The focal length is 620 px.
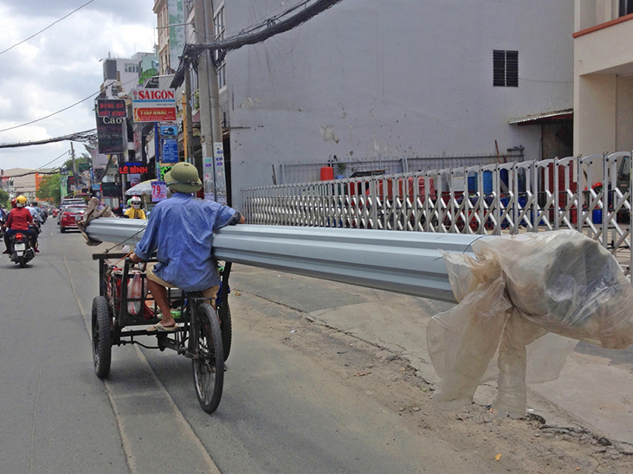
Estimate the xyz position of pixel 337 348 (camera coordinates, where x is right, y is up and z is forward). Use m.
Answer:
(0.23, -1.22, 6.78)

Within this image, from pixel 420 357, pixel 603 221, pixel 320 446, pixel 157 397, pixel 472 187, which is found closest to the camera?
pixel 320 446

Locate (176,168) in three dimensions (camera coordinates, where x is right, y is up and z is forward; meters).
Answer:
(-1.12, 0.55, 4.96)

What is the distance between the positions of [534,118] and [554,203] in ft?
52.8

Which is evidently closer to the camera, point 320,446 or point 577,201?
point 320,446

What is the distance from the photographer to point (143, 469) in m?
3.73

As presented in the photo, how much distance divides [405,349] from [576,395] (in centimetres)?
200

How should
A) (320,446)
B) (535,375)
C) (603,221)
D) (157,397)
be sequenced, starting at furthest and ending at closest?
(603,221)
(157,397)
(320,446)
(535,375)

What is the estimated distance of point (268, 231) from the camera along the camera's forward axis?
4.19 m

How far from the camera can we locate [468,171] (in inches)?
404

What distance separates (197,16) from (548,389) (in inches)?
547

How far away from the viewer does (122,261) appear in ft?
19.9

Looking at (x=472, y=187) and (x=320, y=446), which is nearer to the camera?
(x=320, y=446)

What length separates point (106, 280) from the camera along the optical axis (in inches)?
232

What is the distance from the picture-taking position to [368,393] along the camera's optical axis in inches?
204

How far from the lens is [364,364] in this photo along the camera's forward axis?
20.0ft

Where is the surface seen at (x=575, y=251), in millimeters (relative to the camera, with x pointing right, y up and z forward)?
(1048, -58, 2515)

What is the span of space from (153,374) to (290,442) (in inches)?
81.8

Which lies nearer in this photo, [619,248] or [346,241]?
[346,241]

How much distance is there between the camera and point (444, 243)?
2.88 metres

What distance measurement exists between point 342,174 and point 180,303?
18.3 metres

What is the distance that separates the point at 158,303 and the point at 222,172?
10.4 meters

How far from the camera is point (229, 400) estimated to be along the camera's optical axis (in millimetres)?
4977
